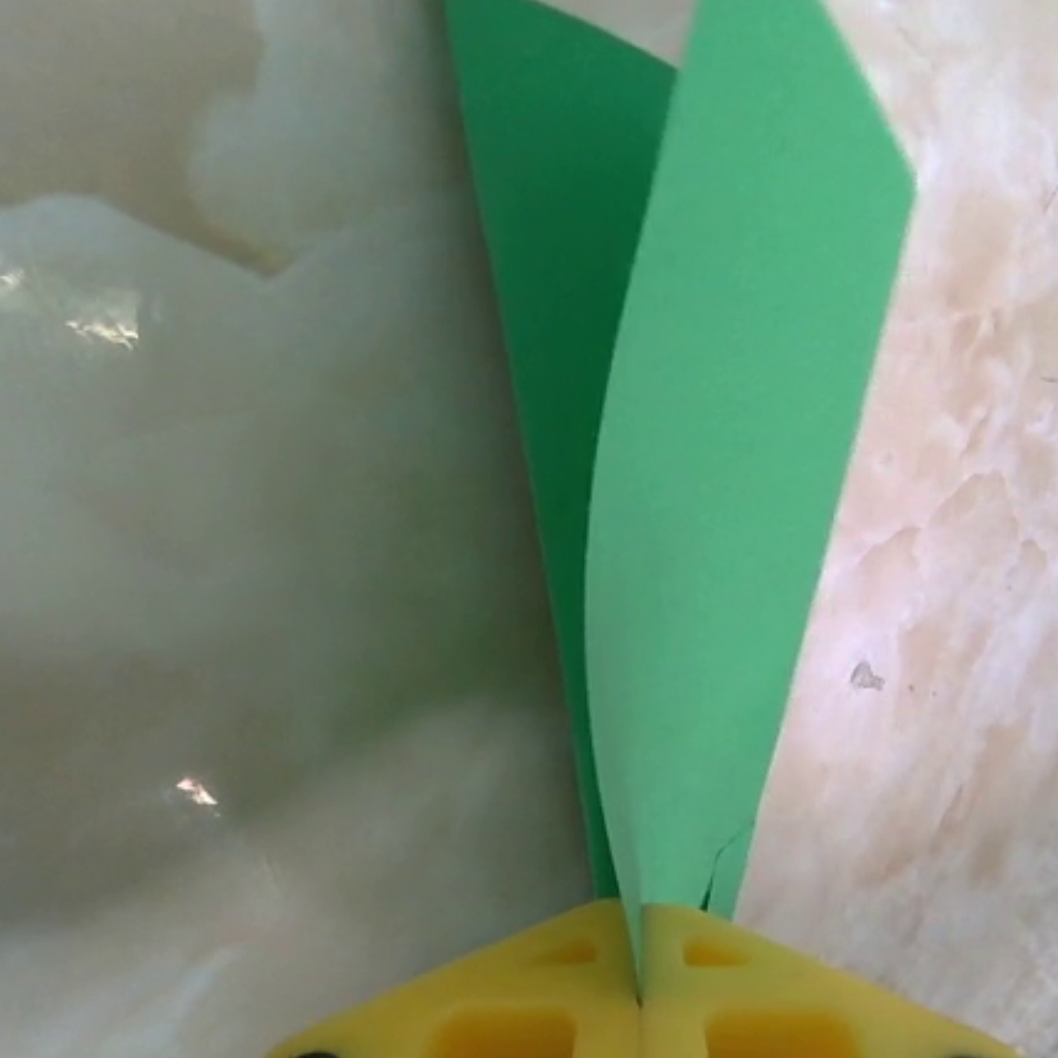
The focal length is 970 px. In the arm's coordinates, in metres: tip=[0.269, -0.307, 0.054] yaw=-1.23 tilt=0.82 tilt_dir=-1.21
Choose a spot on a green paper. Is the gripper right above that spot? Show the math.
Green paper: pixel (561, 102)
Spot straight below the gripper: (405, 780)
Error right in the picture ≈ 0.023 m
Error up in the picture ≈ 0.075 m
Picture right, in the arm's axes = (cos(yaw), sin(yaw)) = (cos(-1.23), sin(-1.23)) = (0.334, -0.942)
Picture up, in the arm's axes = (-sin(yaw), cos(yaw)) = (0.942, 0.334)
Move = error right * picture right + error up * picture up = 0.023 * (0.334, -0.942) + 0.075 * (0.942, 0.334) = (0.078, 0.003) m
Target = tip + move = (0.269, -0.307) + (0.078, 0.003) = (0.347, -0.304) m
Distance to move = sqrt(0.078^2 + 0.003^2) = 0.078 m
Lined up (within 0.02 m)? 0.078 >= 0.02, so no
